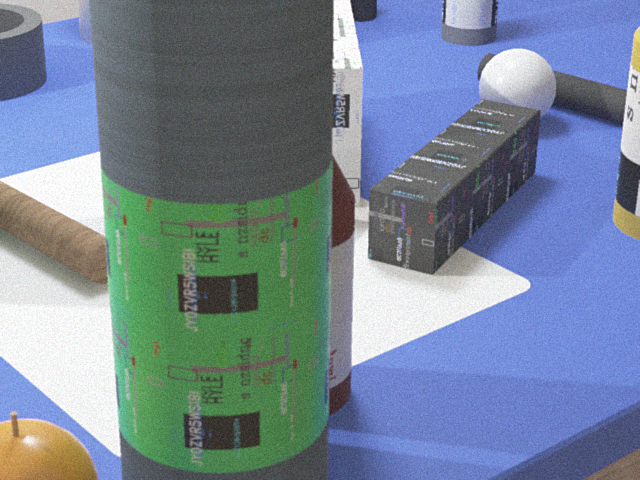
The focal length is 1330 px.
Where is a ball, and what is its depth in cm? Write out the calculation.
Pixel: (519, 80)
Edges: (484, 68), (555, 90)
Size in the image = √((555 - 484)² + (90 - 68)²) = 74 px
Real size ≈ 5.2 cm
Distance from the camera = focal length × real size / size in the image = 1330 × 5.2 / 74 = 93.5 cm
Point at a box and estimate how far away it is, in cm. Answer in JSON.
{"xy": [452, 186], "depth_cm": 75.4}
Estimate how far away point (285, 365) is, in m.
0.507
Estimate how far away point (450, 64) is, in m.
1.087
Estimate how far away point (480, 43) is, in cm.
113.1
